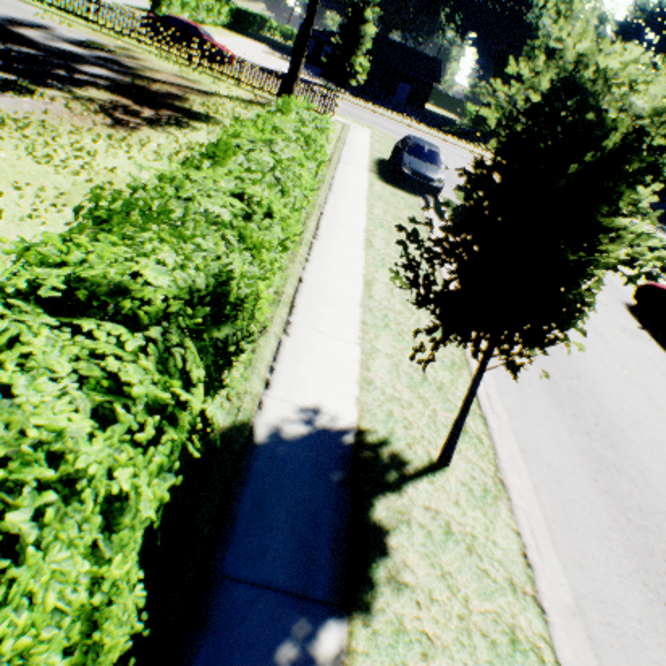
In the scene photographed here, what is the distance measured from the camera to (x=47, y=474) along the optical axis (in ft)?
7.33

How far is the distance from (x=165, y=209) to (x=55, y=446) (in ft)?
8.23

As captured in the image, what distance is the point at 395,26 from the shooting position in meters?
71.1

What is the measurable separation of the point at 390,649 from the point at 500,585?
1.41 meters

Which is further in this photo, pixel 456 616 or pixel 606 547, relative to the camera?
pixel 606 547

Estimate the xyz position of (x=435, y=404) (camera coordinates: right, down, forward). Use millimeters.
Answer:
(1470, 967, 7345)

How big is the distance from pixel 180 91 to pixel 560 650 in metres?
20.2

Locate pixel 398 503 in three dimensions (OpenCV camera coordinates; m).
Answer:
(0.71, 1.73, 5.63)

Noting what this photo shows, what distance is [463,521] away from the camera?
18.7 ft

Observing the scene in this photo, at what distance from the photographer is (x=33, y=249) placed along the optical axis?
3.42 m

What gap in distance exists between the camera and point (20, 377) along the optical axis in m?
2.56

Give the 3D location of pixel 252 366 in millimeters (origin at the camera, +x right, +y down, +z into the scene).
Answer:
(-972, 370, 6753)

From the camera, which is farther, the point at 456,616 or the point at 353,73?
the point at 353,73

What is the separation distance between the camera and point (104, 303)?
3.63 meters

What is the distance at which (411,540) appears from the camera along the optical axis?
5288mm

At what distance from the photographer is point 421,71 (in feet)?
161

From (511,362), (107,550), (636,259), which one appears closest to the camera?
(107,550)

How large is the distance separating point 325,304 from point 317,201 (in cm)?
547

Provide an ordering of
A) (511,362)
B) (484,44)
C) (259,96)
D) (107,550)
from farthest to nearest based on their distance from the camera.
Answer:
(484,44)
(259,96)
(511,362)
(107,550)

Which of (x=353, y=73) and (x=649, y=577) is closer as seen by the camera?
(x=649, y=577)

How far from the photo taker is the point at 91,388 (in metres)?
2.83

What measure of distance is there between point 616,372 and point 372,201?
8.16m

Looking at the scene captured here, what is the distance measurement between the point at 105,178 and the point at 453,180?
58.5 ft
